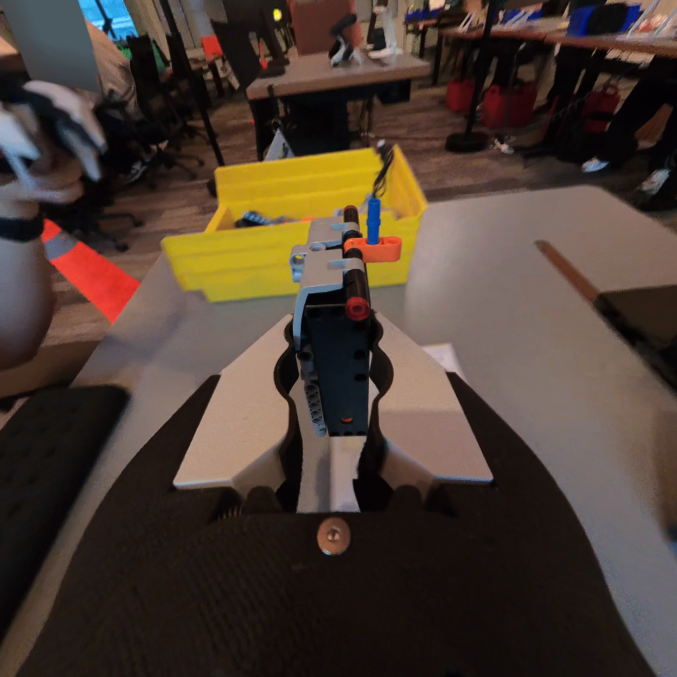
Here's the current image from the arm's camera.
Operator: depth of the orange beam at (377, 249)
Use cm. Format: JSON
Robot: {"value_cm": 11.5}
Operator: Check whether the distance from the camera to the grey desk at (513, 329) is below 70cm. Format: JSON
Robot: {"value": true}
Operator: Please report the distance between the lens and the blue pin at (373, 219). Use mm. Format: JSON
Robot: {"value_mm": 116}
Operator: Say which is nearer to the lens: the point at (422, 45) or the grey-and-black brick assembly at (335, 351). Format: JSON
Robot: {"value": "grey-and-black brick assembly at (335, 351)"}
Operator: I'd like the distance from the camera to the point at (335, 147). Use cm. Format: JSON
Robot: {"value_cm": 138.8}
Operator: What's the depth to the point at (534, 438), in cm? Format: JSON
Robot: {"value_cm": 22.8}
